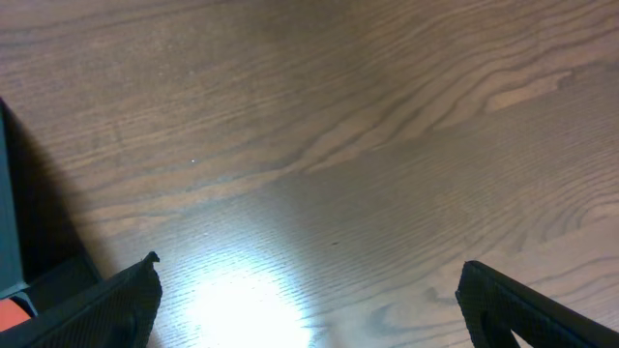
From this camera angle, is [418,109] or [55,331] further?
[418,109]

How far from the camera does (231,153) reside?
0.332m

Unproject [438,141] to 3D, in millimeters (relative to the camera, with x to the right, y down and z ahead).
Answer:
(153, -36, 363)

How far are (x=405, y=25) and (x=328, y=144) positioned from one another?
15.8cm

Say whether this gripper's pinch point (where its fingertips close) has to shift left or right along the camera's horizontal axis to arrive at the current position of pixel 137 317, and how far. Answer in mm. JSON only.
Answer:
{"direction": "left", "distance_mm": 46}

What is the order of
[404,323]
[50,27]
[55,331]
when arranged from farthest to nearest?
1. [404,323]
2. [50,27]
3. [55,331]

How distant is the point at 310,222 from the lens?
1.149 feet

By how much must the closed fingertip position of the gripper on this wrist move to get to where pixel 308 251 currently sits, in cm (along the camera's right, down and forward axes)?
(0.2, 5.4, 25.8)

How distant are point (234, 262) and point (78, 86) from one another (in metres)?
0.236

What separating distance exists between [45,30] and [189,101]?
0.474ft

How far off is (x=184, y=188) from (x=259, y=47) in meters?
0.167

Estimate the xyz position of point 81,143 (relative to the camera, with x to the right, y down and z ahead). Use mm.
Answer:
(-224, -29, 310)

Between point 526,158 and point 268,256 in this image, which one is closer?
point 268,256

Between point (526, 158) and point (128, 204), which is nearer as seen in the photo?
point (128, 204)

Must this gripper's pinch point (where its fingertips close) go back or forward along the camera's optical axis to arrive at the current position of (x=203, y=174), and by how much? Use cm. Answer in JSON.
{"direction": "forward", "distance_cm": 23.5}

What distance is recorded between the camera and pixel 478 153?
0.372 metres

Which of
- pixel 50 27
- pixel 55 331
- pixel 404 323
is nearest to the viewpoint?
pixel 55 331

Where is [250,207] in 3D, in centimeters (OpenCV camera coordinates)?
(-6.0, 3.7, 33.9)

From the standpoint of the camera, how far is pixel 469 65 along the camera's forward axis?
1.183 ft

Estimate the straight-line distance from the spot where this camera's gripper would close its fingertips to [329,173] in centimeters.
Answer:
25.7

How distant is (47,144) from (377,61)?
1.143 ft

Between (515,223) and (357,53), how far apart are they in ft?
0.936

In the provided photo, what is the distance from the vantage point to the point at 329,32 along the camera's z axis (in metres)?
0.335

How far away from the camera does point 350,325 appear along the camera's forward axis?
368 millimetres

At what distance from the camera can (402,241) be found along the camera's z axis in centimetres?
36.8

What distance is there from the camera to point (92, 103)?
0.308 meters

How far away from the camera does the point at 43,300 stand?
9.82 inches
